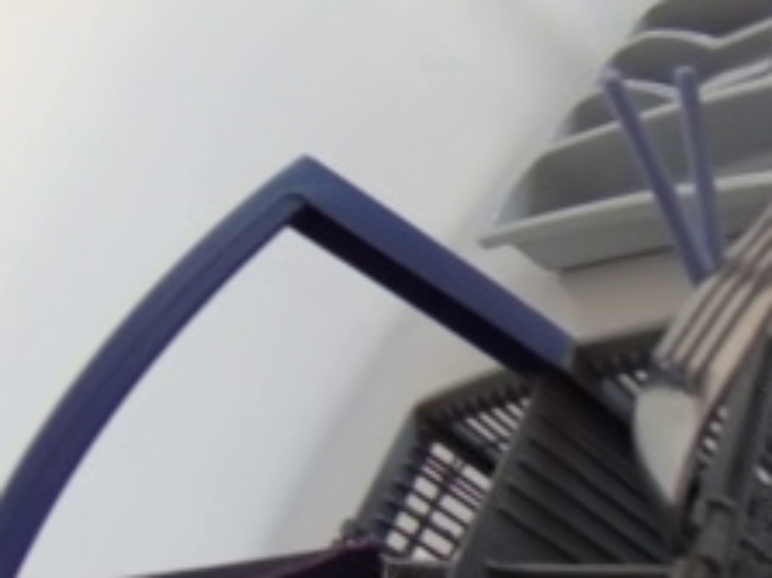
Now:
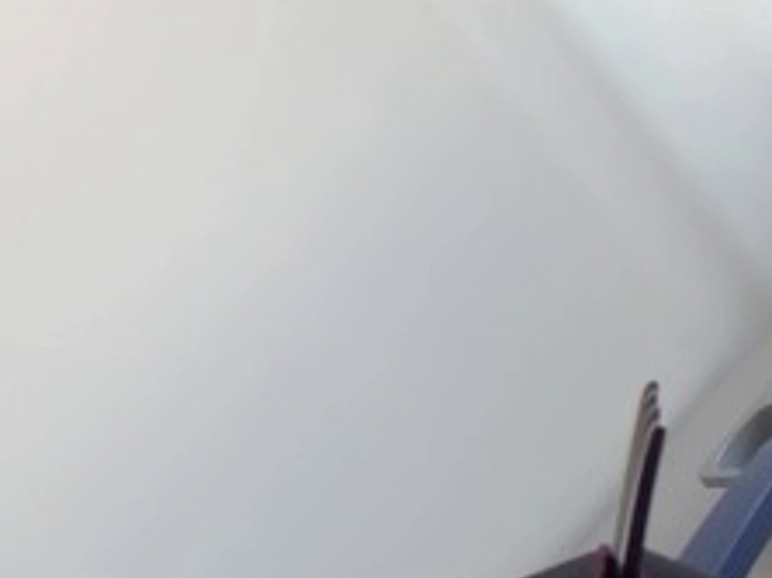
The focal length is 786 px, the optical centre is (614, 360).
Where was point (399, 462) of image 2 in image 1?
hidden
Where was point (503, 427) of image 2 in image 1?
hidden
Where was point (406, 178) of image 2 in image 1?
[167, 0]
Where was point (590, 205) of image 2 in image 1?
out of view
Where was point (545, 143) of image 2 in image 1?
out of view
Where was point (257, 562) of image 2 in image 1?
hidden
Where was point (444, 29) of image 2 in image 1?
out of view
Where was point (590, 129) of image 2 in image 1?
out of view
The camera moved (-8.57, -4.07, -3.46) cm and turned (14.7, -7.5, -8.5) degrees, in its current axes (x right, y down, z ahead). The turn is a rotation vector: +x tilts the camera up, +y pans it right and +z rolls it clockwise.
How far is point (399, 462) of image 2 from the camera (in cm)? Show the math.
Same point in image 1: hidden, so can't triangulate
Estimated depth ≈ 70.5 cm
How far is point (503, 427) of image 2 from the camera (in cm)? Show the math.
Same point in image 1: hidden, so can't triangulate
Estimated depth ≈ 77.3 cm
